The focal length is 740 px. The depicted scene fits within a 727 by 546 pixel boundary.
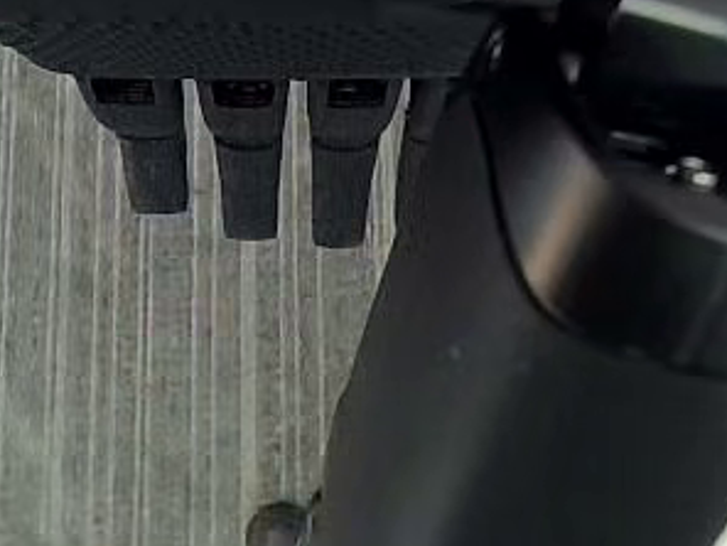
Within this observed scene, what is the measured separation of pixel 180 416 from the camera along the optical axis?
567 millimetres

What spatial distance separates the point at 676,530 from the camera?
0.069m

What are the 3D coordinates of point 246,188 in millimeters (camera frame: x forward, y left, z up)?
(177, 28, 20)

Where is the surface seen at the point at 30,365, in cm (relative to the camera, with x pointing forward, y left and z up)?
(55.1, 25.2, -7.0)

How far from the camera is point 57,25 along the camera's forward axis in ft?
0.238

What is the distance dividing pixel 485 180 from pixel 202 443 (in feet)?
1.777

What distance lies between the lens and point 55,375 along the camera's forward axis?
554 mm

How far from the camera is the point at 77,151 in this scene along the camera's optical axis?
56.2 cm

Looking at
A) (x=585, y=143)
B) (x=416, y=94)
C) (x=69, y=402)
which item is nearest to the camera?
(x=585, y=143)

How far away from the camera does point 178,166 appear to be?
0.529 feet

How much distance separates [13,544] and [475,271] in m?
0.586

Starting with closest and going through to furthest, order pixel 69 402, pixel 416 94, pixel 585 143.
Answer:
pixel 585 143, pixel 416 94, pixel 69 402

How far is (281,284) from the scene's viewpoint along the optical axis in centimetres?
58.1

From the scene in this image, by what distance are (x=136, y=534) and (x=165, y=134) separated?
487 mm

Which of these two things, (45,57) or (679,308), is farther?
(45,57)

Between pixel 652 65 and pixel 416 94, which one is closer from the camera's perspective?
pixel 652 65

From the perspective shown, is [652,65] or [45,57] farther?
[45,57]

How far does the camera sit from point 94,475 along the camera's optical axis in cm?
55.6

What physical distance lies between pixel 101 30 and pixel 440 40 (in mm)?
35

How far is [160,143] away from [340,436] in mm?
87

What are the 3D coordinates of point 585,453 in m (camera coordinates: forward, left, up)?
(0.065, -0.019, -0.015)

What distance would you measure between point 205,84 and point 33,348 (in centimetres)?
48.6

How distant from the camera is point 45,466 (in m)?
0.551
